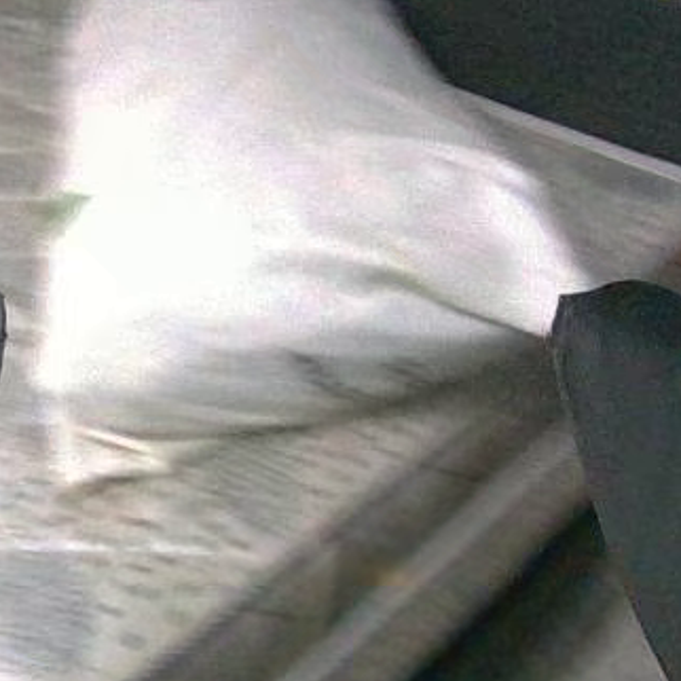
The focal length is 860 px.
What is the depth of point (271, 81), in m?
0.605
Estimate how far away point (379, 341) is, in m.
0.497
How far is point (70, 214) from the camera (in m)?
0.583
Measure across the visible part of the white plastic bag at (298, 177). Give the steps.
True span ≈ 30.0 cm
Edge pixels: (53, 248), (484, 124)
Span in pixels = √((484 - 53)² + (248 - 124)²) = 448 px
